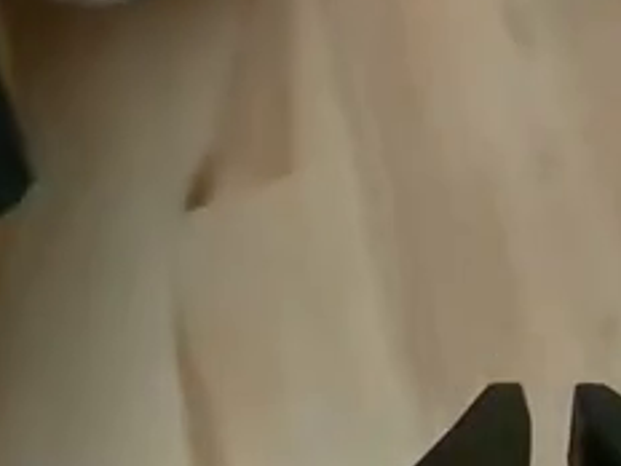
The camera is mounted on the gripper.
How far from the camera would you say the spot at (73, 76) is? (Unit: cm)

20.6

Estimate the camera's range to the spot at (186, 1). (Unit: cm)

20.4

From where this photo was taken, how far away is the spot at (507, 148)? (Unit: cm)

16.6

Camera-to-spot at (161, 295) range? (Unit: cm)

17.8

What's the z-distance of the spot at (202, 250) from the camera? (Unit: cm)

18.0

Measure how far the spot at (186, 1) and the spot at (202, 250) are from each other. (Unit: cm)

6.1

